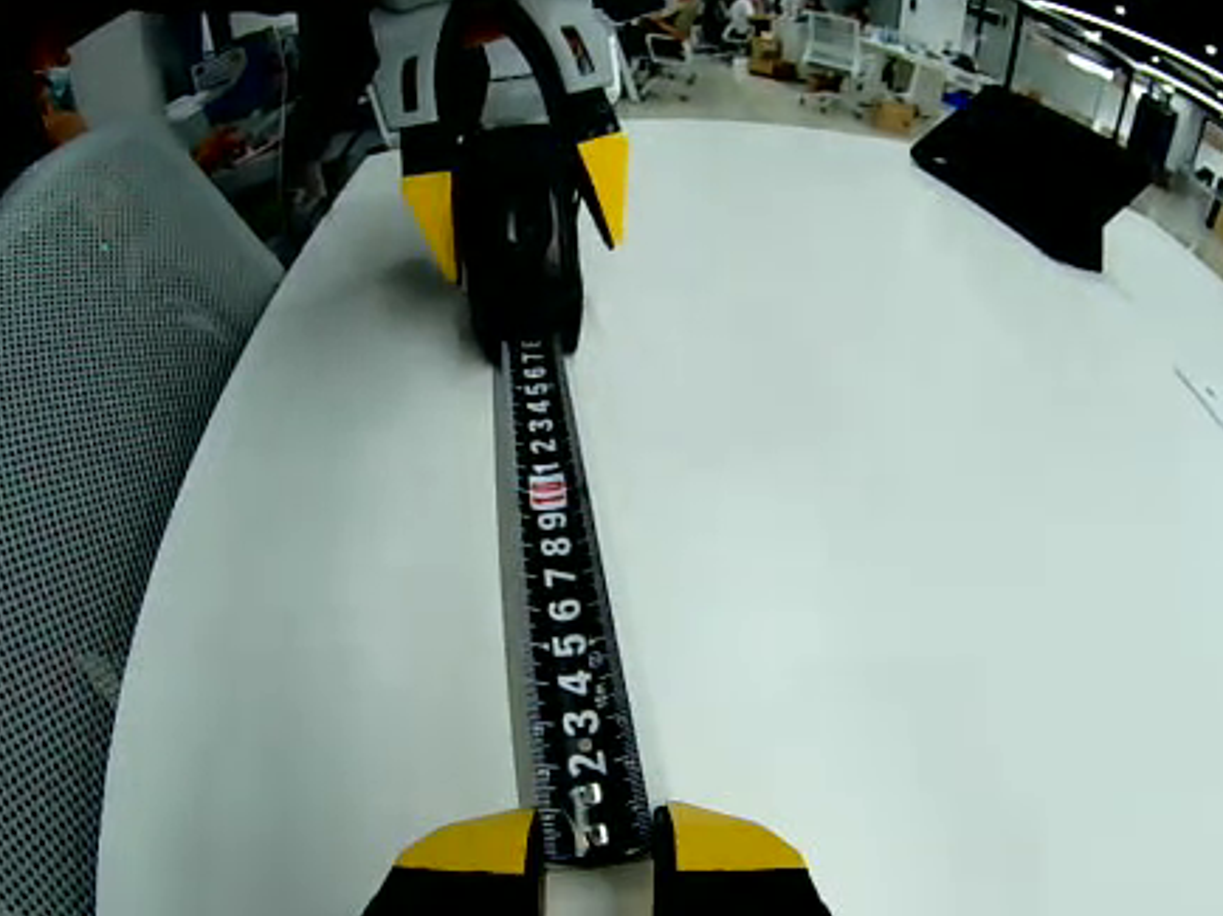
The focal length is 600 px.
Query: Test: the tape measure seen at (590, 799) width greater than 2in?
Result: no
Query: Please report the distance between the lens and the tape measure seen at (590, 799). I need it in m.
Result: Somewhere near 0.12m.
